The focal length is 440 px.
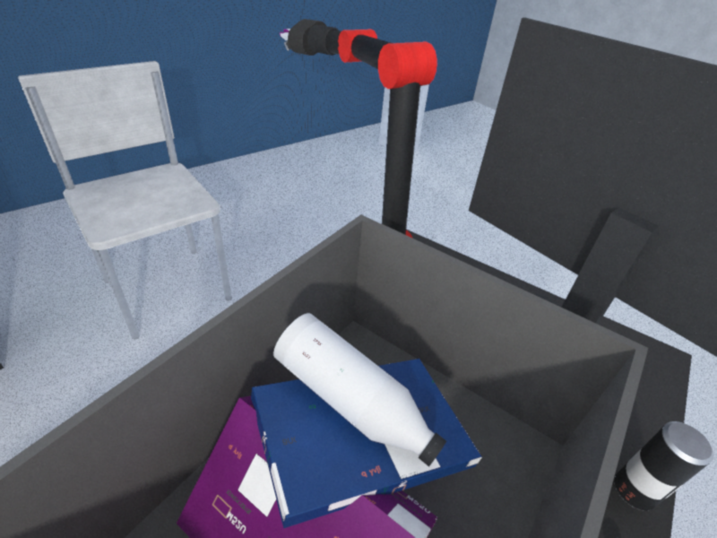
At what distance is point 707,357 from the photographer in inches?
71.17

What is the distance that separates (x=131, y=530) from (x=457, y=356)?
1.562 ft

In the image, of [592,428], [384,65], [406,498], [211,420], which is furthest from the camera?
[384,65]

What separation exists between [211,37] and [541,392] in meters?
2.489

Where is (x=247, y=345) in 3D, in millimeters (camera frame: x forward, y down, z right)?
(537, 94, -136)

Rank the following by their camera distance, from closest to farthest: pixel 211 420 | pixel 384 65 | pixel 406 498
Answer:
1. pixel 406 498
2. pixel 211 420
3. pixel 384 65

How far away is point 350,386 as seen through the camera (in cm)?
43.0

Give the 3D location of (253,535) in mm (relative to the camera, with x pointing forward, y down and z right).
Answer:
(440, 269, -106)

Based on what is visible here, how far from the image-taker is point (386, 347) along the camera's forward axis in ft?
2.432

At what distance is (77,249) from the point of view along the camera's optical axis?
203.6 centimetres

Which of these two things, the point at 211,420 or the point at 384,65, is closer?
the point at 211,420

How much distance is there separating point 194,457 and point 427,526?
1.003 ft

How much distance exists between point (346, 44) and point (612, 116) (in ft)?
1.614

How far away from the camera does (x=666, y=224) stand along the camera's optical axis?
0.570 m

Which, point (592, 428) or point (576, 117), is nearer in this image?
point (592, 428)

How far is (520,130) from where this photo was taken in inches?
26.70

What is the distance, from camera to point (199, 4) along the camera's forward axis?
2235mm

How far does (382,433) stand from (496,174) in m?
0.501

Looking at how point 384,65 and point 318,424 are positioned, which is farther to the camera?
point 384,65

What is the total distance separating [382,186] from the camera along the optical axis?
2.690m

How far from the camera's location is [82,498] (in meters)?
0.417

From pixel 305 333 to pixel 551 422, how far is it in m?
0.397

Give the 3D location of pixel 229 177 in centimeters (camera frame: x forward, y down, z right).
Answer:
(264.8, -55.8, -78.2)
